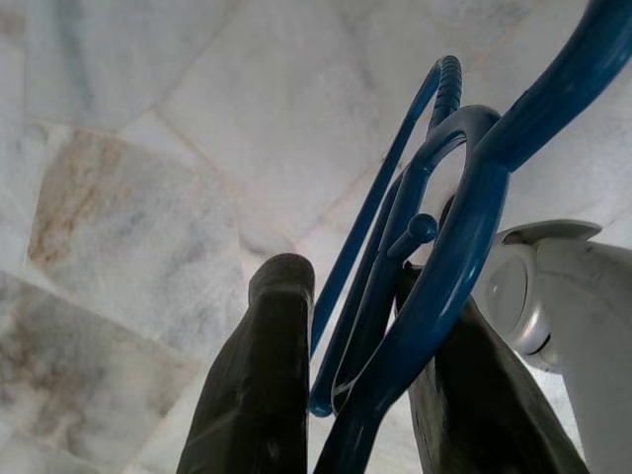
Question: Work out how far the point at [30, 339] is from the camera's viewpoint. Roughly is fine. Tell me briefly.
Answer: Estimated at 77 cm.

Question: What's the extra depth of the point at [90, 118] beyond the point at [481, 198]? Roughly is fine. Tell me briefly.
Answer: Estimated 62 cm.

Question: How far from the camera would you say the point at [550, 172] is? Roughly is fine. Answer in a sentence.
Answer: I'd say 59 cm.

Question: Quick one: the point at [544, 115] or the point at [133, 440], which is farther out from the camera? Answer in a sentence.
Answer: I think the point at [133, 440].

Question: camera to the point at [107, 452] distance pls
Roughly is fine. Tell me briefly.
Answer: About 80 cm from the camera.

